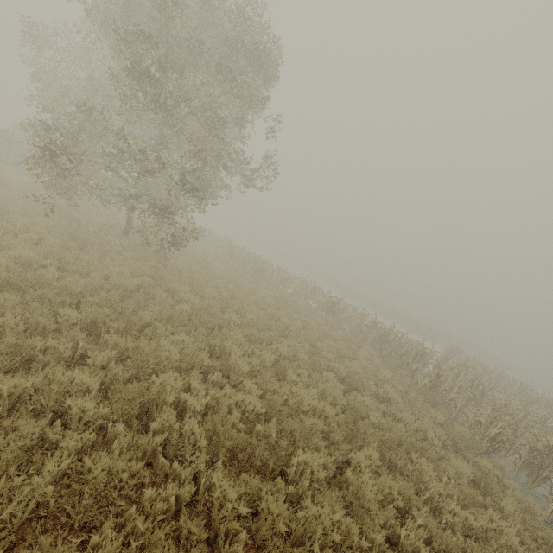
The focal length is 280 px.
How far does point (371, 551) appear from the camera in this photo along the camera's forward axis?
4.00 meters

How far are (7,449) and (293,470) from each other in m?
3.69

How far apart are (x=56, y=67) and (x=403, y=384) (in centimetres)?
2573

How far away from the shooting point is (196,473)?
404 cm

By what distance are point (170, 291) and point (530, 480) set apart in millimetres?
13024

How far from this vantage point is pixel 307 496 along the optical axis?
13.9 feet

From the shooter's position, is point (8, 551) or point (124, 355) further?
point (124, 355)

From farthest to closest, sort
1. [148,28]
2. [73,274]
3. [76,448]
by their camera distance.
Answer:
[148,28]
[73,274]
[76,448]

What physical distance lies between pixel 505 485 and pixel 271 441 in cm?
759

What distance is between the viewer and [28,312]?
17.2 feet

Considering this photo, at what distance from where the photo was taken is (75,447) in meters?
3.37

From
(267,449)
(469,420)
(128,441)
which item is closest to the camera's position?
(128,441)

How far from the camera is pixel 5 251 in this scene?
6570 millimetres

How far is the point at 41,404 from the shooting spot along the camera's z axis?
12.6 feet

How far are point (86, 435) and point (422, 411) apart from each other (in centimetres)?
963

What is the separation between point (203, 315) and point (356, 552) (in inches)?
241

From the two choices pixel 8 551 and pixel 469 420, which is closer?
pixel 8 551

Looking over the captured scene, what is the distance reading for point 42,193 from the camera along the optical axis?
1512 centimetres

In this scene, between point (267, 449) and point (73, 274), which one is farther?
point (73, 274)

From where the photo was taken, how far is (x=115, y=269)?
364 inches

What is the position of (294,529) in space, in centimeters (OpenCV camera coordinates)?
(23, 326, 357)

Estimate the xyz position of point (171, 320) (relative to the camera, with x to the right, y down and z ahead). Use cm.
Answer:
(-284, 118, 748)

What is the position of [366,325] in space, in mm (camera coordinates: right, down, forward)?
(5740, 3104, 17578)
